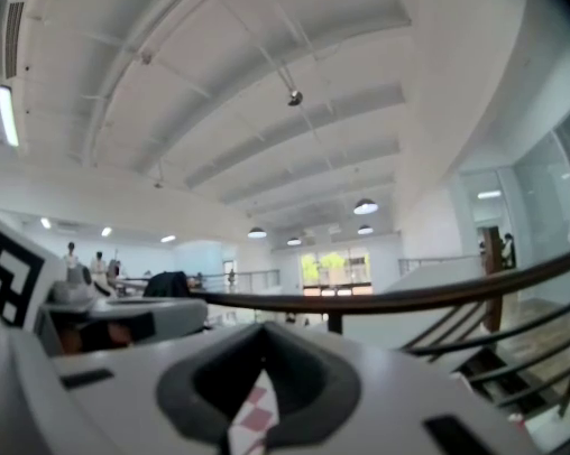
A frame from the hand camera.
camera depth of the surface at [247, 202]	5.88 m
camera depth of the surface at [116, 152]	2.42 m
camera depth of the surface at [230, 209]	5.79 m
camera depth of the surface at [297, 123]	3.24 m
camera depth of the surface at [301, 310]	0.63 m
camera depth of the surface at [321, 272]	5.95 m
